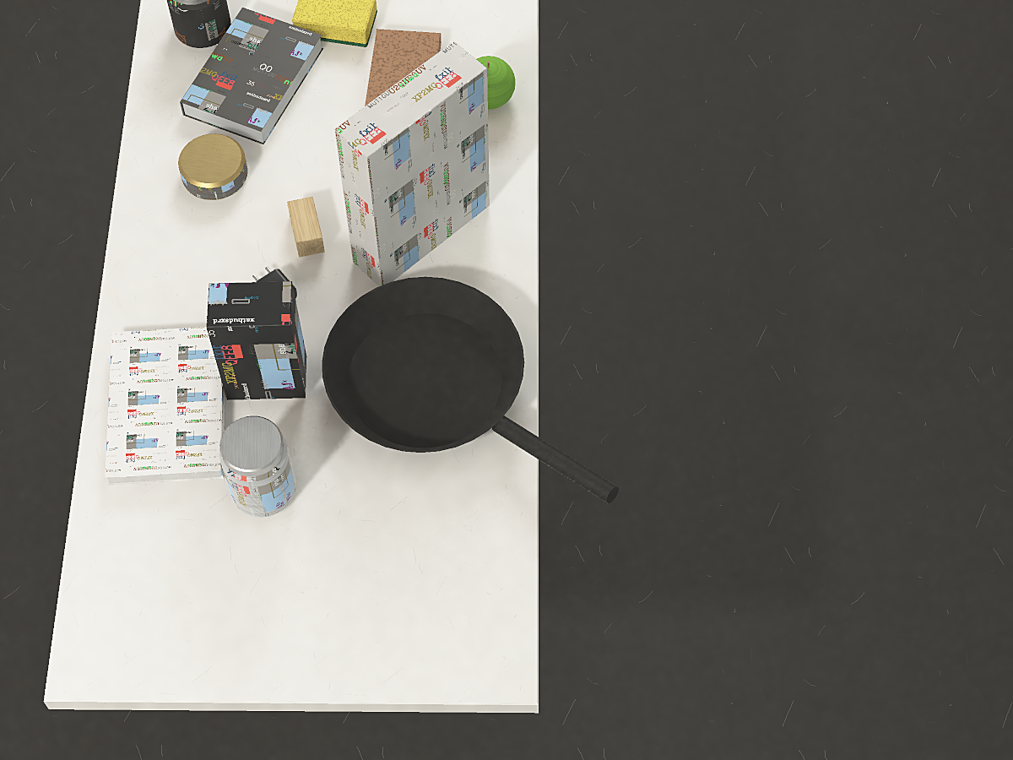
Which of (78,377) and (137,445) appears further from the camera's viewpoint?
(78,377)

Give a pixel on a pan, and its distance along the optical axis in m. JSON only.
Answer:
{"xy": [435, 372], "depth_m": 2.187}

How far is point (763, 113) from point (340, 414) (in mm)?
1310

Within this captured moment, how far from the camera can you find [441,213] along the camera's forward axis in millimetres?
2228

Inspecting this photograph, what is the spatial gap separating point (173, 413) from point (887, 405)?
1.228 metres

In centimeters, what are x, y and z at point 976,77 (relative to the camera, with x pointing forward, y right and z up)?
(318.0, 82.4, 53.1)

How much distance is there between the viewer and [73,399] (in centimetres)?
286.9

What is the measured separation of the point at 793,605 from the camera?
8.844 ft

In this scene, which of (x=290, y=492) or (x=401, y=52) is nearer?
(x=290, y=492)

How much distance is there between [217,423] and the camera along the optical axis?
7.002 ft

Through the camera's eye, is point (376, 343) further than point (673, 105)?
No

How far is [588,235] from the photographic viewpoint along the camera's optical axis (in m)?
3.019

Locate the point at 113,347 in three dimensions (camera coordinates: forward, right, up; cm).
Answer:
(218.5, -47.4, 3.9)

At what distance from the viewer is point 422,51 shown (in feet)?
7.895

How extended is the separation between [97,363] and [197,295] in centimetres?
15.0

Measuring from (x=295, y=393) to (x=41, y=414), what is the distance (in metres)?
0.844

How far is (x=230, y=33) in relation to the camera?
241.2cm

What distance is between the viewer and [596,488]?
203.8 centimetres
